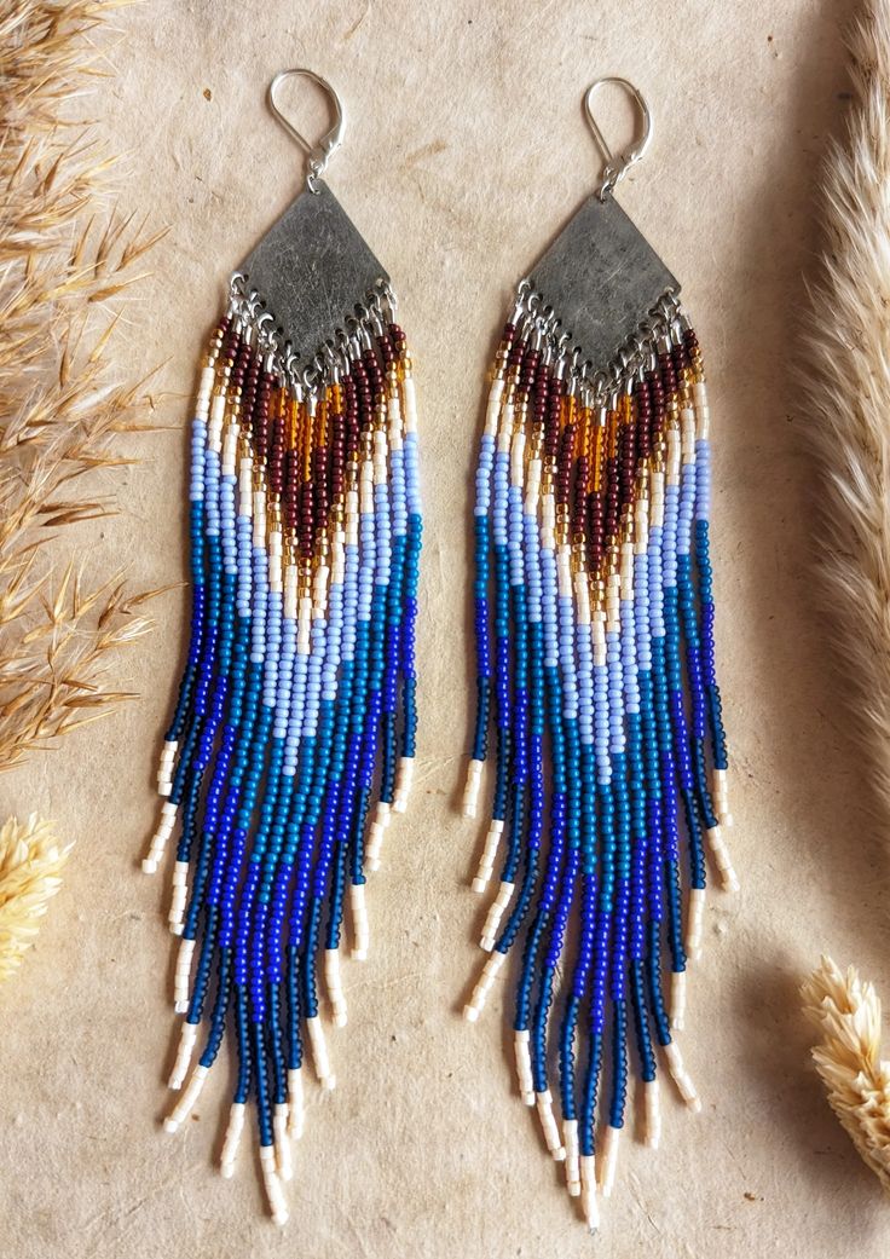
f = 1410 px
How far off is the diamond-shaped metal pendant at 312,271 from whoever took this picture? Around 202mm
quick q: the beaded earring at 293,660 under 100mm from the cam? Nope
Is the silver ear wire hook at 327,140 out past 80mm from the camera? Yep
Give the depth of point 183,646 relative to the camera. Around 203mm
